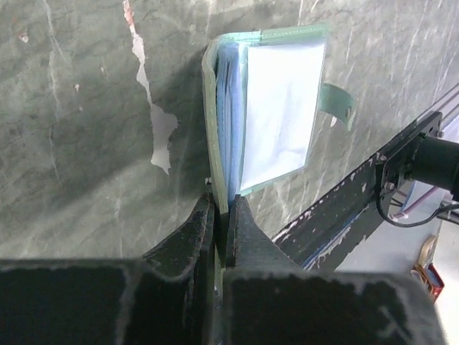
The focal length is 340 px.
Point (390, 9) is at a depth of twelve inches.
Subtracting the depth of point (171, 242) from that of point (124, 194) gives three inches.
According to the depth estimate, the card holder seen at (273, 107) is eight inches from the camera.
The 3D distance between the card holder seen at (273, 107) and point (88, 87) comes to four inches.
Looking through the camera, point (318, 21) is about nine inches away.
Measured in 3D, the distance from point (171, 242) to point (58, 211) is three inches.
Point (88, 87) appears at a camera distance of six inches.
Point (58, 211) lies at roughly six inches from the camera.
